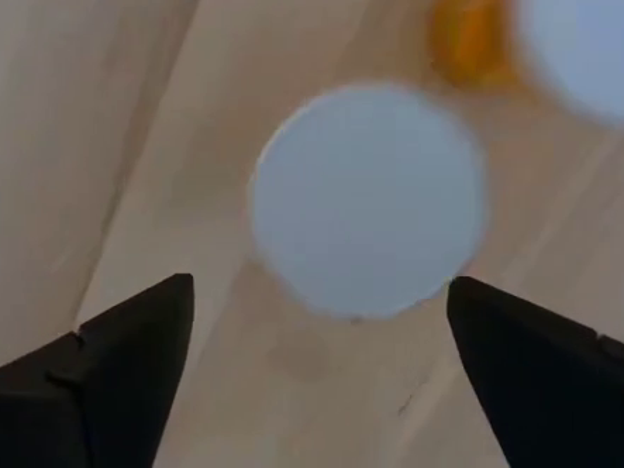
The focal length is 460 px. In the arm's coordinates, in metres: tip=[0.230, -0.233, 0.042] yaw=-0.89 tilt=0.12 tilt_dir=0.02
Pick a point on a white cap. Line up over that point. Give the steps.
White cap: pixel (369, 196)
Going straight down, the gripper lands at: (328, 297)
Error right in the picture ≈ 0.005 m
Error up in the picture ≈ 0.027 m
Picture right, in the arm's axes = (cos(yaw), sin(yaw)) = (cos(-0.89), sin(-0.89)) = (0.629, -0.777)
Picture up, in the arm's axes = (-sin(yaw), cos(yaw)) = (0.777, 0.629)
Move = error right × picture right + error up × picture up = 0.005 × (0.629, -0.777) + 0.027 × (0.777, 0.629) = (0.024, 0.013) m
Target = tip + move = (0.230, -0.233) + (0.024, 0.013) = (0.254, -0.220) m
Distance to move = √(0.024² + 0.013²) = 0.027 m
Lined up before moving (within 0.02 m)? 0.027 ≥ 0.02, so no
